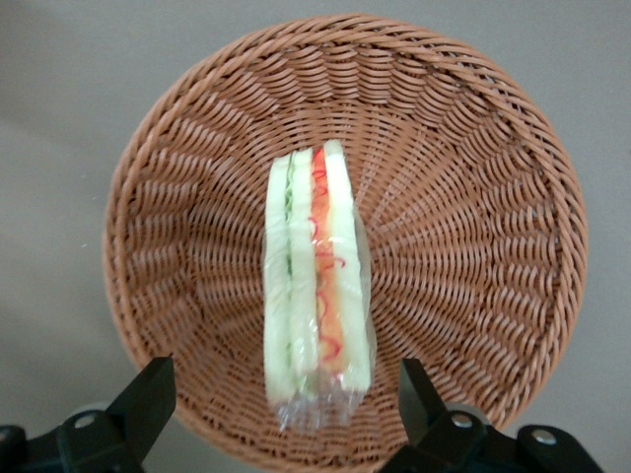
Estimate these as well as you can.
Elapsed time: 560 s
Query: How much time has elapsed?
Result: 560 s
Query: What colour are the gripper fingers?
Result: The gripper fingers are black.
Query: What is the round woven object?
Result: It is a wicker basket.
Query: How far away from the viewer does the basket located at <463, 188> sit (mm)? No need to be exact.
Result: ~259 millimeters
Query: Find the depth of the spot at pixel <282, 56>. (in mm) No need to be exact.
Result: ~218 millimeters
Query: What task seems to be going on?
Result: The gripper seems to be picking up a wrapped sandwich from a basket or placing it there.
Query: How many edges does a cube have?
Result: Twelve edges
Query: Distance of the spot at pixel <156, 51> relative to the basket located at <463, 188> (mm)? No need to be exact.
Result: ~233 millimeters
